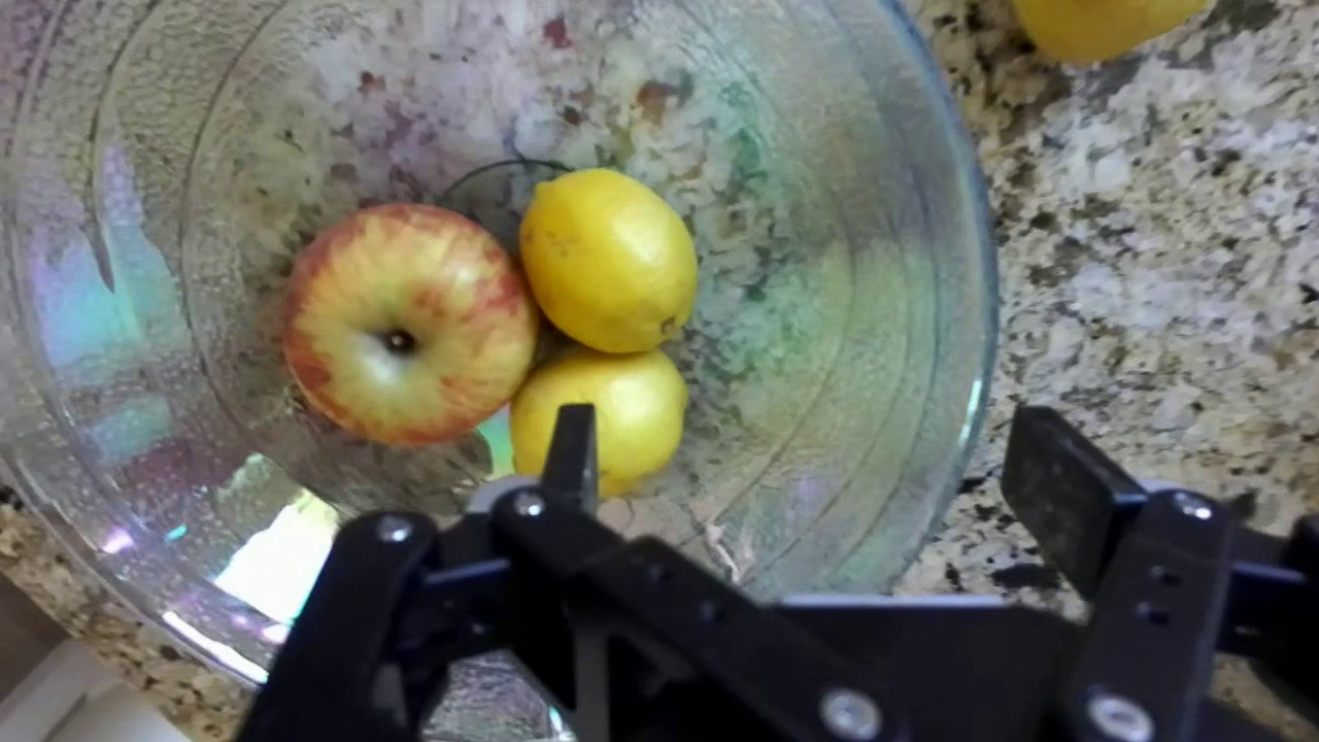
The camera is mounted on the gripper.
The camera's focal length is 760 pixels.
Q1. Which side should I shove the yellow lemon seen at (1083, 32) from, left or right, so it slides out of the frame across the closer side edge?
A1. left

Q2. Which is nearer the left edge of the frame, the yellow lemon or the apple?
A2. the apple

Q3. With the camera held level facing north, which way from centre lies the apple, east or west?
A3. west

